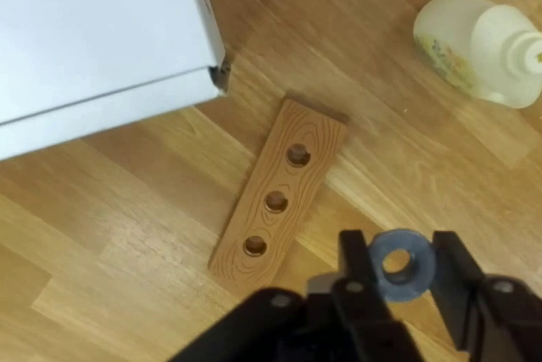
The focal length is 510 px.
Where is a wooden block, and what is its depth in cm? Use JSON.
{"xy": [286, 178], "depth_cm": 29.6}
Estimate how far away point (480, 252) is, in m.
0.336
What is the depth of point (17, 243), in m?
0.296
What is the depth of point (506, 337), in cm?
10.4
